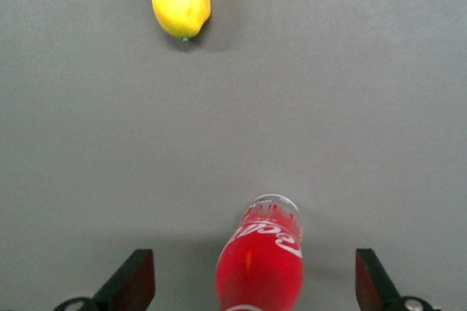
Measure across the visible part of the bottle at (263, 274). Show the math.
Real size ~ 4.4 cm
Opposite edges: (217, 269), (302, 279)
Size in the image = sqrt((302 - 217)**2 + (279 - 269)**2) = 86 px
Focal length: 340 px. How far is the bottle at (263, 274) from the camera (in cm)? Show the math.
Depth = focal length * real size / size in the image = 340 * 4.4 / 86 = 17.4 cm
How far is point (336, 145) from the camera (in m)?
0.298
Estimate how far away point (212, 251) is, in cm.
30.8
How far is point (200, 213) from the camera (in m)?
0.306
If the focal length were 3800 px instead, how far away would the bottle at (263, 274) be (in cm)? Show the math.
Depth = focal length * real size / size in the image = 3800 * 4.4 / 86 = 194.4 cm
